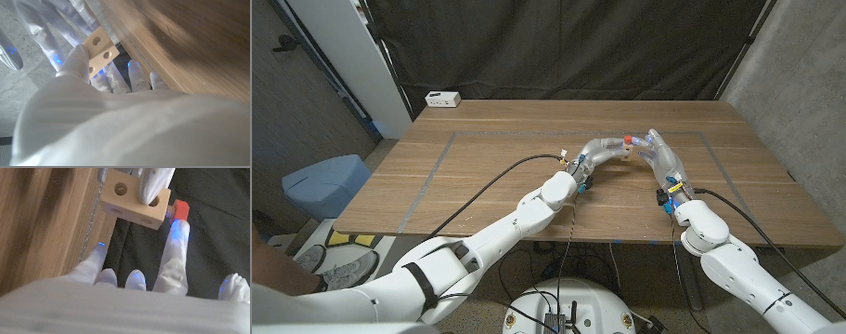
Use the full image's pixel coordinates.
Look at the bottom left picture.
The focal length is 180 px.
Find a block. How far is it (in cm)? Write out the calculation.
Location: (135, 203)
Opposite edges: (103, 189), (166, 210)
Span in pixels = sqrt((166 - 103)**2 + (210 - 189)**2) = 66 px
Real span ~ 5.2 cm
Depth = focal length * real span / span in pixels = 180 * 5.2 / 66 = 14.2 cm
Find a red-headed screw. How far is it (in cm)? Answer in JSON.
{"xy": [182, 210], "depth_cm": 15.3}
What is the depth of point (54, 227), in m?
0.255
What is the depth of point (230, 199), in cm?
69.3
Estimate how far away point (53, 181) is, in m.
0.223
